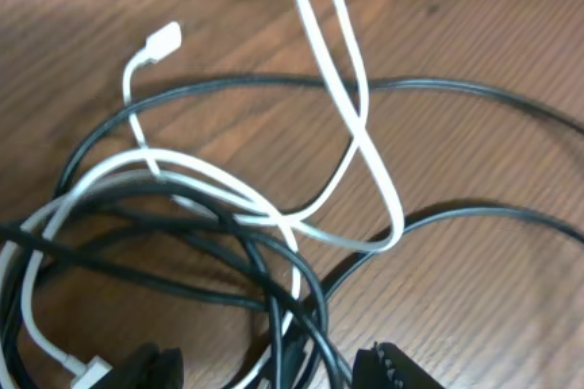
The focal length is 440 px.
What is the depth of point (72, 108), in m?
0.19
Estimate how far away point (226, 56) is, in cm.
20.6
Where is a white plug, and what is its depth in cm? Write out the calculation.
Location: (165, 41)
Edges: (144, 56), (180, 30)
Apparent size = sqrt((180 - 144)**2 + (56 - 30)**2) = 44 px
True size ~ 2.1 cm
Distance from the camera = focal length * true size / apparent size = 440 * 2.1 / 44 = 21.0 cm
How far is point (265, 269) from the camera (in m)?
0.18
